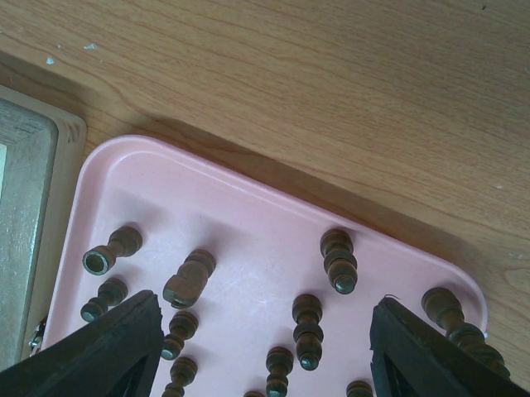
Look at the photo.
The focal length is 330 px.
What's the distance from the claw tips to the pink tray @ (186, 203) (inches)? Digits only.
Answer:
3.8
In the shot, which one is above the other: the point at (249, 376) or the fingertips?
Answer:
the fingertips
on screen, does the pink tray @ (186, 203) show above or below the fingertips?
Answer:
above
